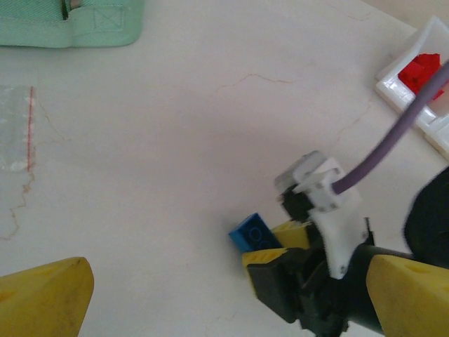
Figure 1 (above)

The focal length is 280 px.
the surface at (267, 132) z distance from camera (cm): 36.0
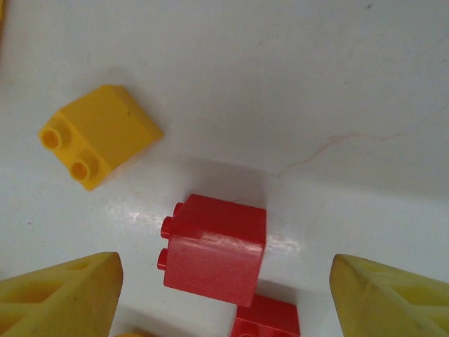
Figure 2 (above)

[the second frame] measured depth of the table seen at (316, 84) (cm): 11.5
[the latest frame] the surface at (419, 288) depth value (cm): 7.1
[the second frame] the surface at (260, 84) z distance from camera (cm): 11.9
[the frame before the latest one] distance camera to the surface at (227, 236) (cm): 29.4
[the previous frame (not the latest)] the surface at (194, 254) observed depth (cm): 27.6
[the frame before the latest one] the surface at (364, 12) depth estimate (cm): 54.4
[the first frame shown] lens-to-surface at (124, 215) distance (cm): 26.5
